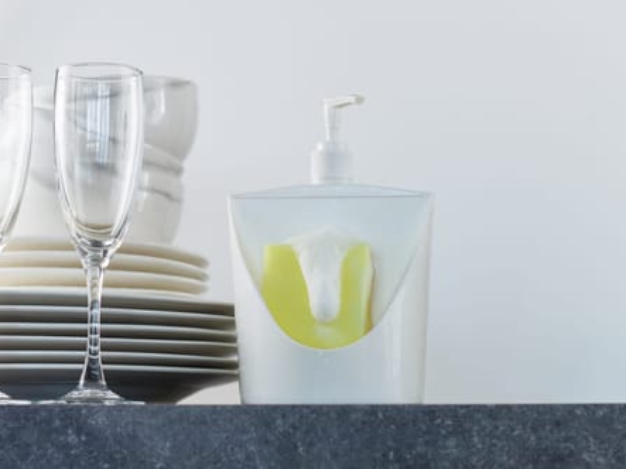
### need width of the soap dispenser bottle at 331,284
Use m.
0.12 m

### Tell me the width of the yellow sponge in the real world. Use m.
0.07 m

### what length is the pump dispenser nozzle
Use m.
0.06 m

